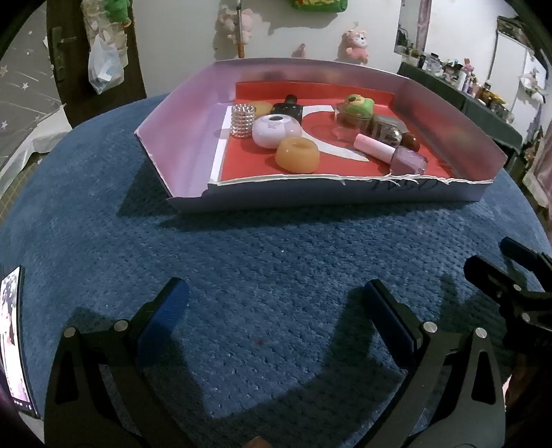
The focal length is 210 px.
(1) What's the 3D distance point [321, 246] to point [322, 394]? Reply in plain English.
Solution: About 8.7 cm, straight-line.
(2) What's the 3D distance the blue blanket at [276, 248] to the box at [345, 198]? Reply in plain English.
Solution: About 5.6 cm, straight-line.
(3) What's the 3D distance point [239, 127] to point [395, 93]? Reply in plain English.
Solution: About 27.1 cm, straight-line.
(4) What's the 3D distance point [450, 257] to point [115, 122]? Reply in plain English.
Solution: About 49.1 cm, straight-line.
